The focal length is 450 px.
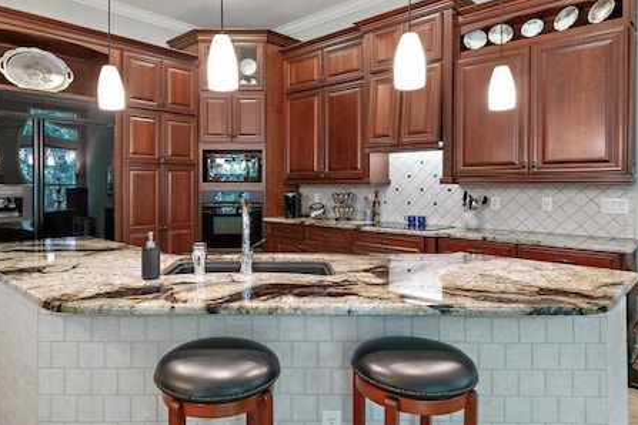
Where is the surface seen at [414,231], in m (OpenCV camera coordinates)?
(0.73, 0.14, 3.60)

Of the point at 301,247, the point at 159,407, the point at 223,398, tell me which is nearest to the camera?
the point at 223,398

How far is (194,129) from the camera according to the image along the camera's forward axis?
4573 mm

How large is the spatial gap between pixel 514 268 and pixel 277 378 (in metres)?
1.11

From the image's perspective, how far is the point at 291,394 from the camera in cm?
163

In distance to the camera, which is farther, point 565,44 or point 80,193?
point 80,193

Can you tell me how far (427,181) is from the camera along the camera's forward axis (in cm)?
411

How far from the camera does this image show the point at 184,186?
4.53 m

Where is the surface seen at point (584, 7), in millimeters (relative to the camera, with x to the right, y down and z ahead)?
(1816, -1415, 3138)

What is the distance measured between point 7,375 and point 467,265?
1.96m

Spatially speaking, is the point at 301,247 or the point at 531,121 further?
the point at 301,247

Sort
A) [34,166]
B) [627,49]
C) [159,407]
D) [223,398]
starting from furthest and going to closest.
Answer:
1. [34,166]
2. [627,49]
3. [159,407]
4. [223,398]

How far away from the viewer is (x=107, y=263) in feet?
6.57

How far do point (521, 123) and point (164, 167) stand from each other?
3.15 metres

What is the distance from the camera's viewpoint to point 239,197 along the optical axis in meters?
4.69

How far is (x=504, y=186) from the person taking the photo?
3666 mm

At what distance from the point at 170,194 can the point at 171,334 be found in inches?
120

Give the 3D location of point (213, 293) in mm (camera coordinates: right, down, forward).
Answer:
(-357, 267, 1517)

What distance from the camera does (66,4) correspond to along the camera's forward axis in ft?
13.2

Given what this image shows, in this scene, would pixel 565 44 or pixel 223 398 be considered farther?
pixel 565 44

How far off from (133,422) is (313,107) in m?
3.46

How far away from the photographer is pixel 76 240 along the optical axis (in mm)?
2747

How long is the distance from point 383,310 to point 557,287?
0.68m
